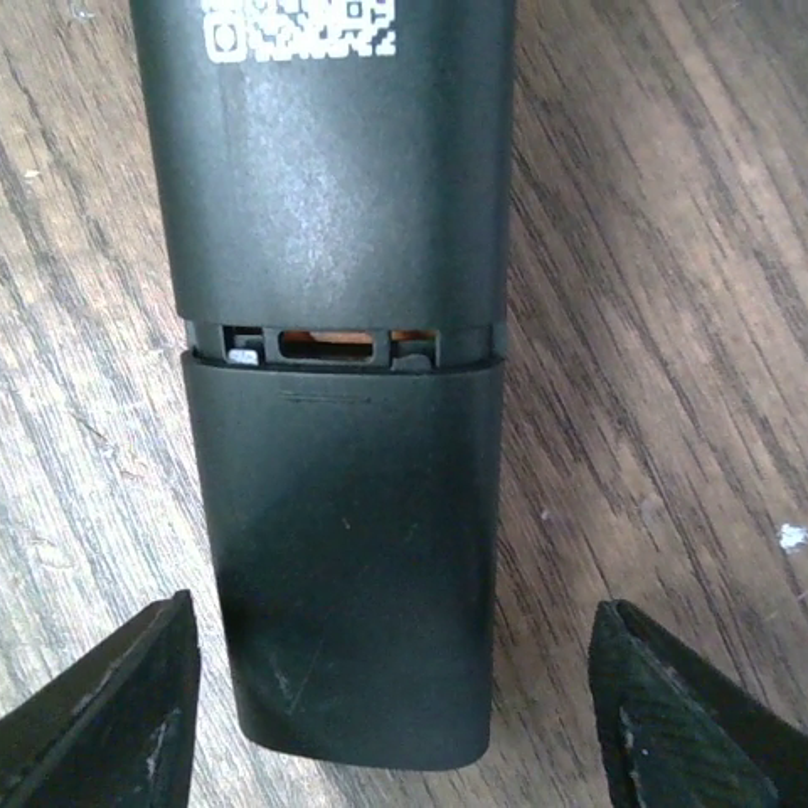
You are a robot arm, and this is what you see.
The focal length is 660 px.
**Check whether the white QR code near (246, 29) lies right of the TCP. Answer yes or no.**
No

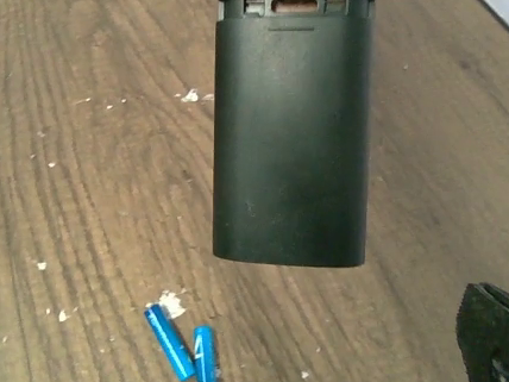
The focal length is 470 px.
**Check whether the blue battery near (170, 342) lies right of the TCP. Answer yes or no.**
No

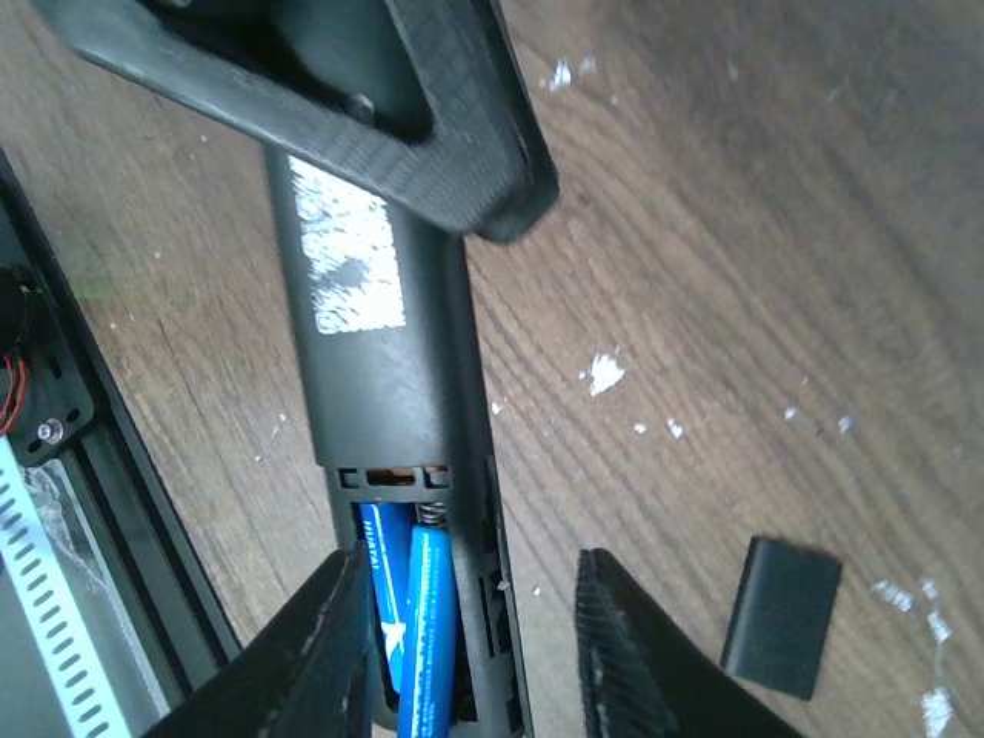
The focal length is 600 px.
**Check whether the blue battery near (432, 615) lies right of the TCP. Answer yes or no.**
No

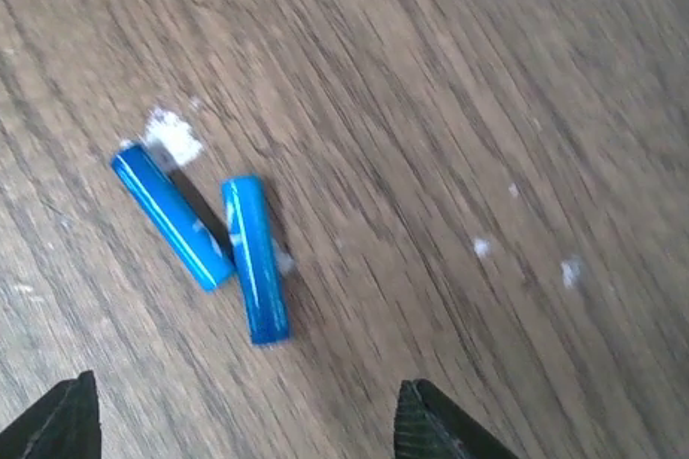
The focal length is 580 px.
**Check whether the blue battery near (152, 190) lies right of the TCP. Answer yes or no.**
No

